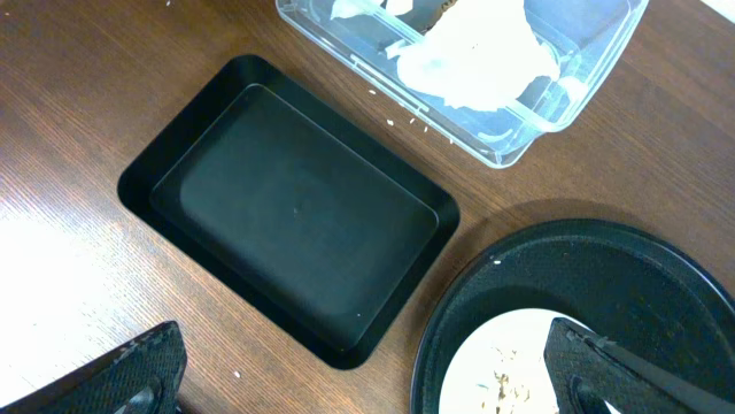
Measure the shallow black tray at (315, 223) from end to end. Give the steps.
Actual size ≈ 27.8 cm
Opposite edges: (177, 117), (409, 295)
Size in pixels = √((409 - 177)² + (295 - 117)²) = 292 px
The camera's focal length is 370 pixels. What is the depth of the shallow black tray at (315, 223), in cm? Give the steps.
Distance from the camera = focal length × actual size / size in pixels = 370 × 27.8 / 292 = 35.2 cm
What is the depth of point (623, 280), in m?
0.389
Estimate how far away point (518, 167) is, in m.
0.409
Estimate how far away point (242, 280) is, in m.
0.357
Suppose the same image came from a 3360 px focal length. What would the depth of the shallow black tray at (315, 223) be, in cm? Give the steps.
Distance from the camera = focal length × actual size / size in pixels = 3360 × 27.8 / 292 = 319.9 cm
